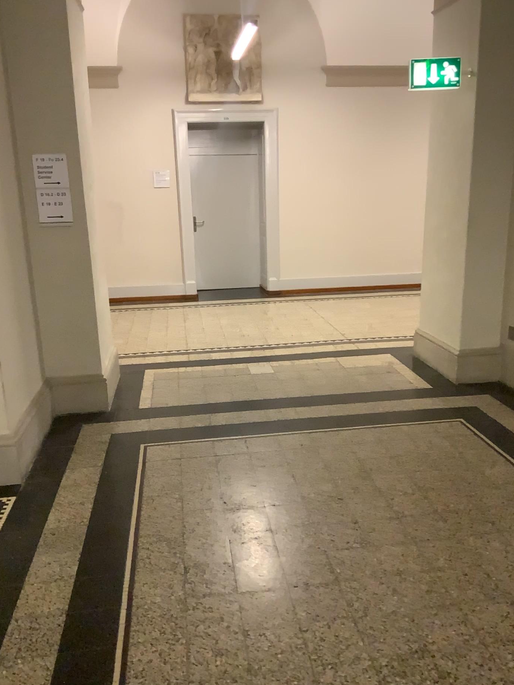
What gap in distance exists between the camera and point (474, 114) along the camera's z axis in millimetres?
4174

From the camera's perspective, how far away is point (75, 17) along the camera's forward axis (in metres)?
3.72

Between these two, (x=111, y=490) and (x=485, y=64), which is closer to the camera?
(x=111, y=490)

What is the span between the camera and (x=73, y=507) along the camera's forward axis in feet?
9.61

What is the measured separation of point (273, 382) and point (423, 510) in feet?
6.56

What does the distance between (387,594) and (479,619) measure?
13.1 inches

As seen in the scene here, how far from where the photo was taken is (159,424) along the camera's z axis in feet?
12.9

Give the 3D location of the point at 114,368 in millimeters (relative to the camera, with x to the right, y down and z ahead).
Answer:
(-1188, 217, 4947)

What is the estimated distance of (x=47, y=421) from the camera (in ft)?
12.7

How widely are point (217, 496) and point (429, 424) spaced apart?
1.56 meters

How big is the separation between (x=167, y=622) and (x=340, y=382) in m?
2.73

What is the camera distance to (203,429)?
384 cm

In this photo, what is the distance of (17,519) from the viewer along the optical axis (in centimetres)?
285

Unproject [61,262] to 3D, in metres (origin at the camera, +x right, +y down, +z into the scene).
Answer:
(-1.30, -0.53, 3.92)

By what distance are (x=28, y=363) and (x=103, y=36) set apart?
2.66 metres

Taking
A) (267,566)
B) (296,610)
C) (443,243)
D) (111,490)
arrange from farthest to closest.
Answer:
(443,243) → (111,490) → (267,566) → (296,610)

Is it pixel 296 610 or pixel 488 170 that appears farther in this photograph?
pixel 488 170

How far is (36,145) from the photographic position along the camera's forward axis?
3.64 meters

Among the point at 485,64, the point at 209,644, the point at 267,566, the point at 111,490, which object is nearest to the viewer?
the point at 209,644

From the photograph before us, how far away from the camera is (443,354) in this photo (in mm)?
4776

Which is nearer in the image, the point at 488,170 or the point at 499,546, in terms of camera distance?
the point at 499,546

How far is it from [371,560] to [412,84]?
11.0 feet

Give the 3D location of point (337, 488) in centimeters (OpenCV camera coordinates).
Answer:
(42, 75, 307)
